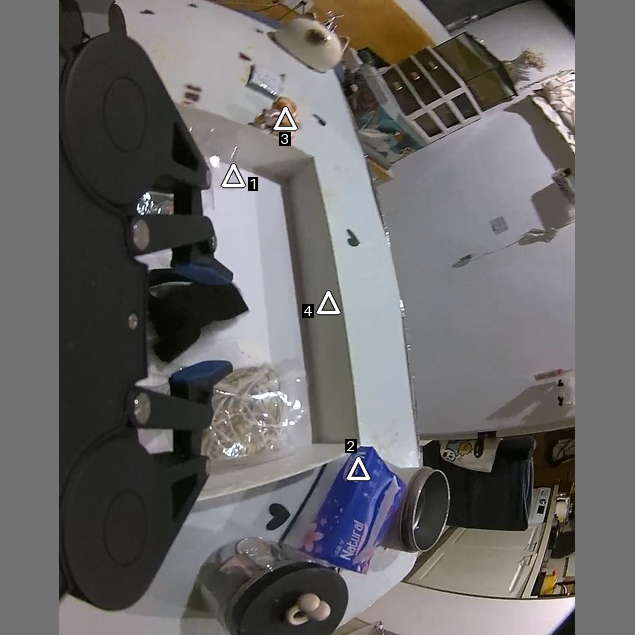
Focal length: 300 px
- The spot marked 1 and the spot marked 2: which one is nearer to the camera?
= spot marked 2
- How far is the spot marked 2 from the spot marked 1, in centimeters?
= 32.4
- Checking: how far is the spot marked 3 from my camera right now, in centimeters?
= 31.6
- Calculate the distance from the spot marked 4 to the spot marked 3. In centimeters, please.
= 25.1
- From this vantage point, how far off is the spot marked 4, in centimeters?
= 28.5
